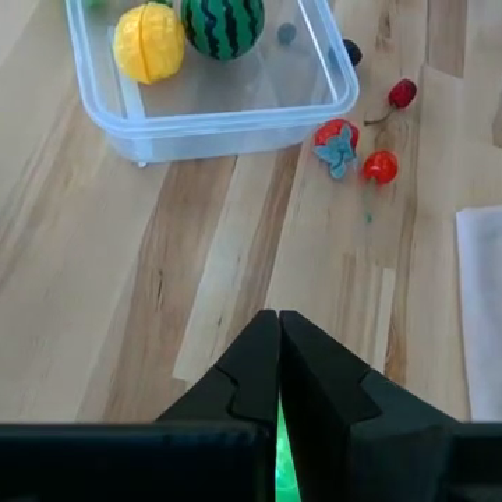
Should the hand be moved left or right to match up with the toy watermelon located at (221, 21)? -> left
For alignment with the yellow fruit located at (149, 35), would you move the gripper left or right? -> left
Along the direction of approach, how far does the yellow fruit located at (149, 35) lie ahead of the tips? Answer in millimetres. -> 240 mm
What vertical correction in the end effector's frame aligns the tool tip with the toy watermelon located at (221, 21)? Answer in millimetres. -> 99 mm up
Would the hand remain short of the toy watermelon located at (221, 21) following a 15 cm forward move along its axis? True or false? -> true
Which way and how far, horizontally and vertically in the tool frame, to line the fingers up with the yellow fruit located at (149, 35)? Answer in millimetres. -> 76 mm left; 91 mm up
